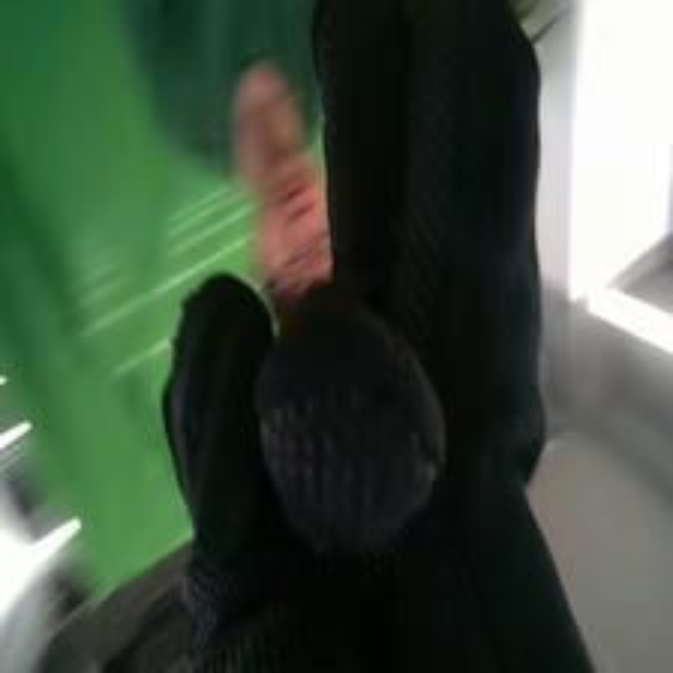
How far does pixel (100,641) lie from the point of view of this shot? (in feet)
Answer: Its depth is about 10.6 feet.
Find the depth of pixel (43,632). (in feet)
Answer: The camera is 9.7 feet from pixel (43,632).
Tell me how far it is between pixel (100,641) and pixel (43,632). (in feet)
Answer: My estimate is 1.5 feet.
